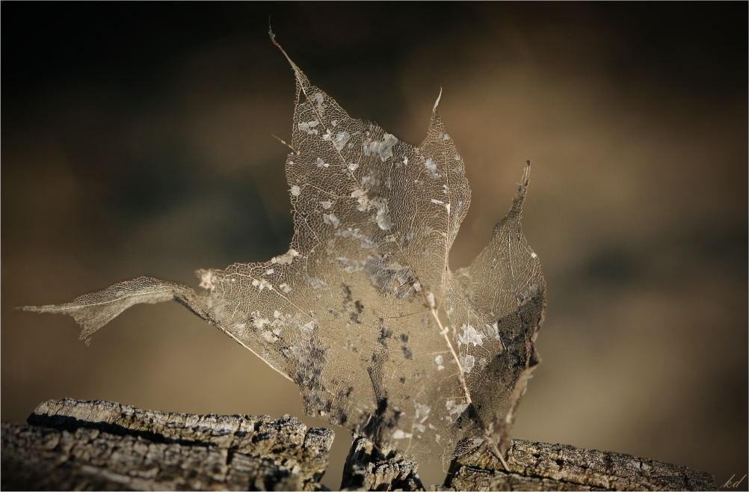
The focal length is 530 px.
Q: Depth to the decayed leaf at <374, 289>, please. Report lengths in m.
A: ~0.092 metres.
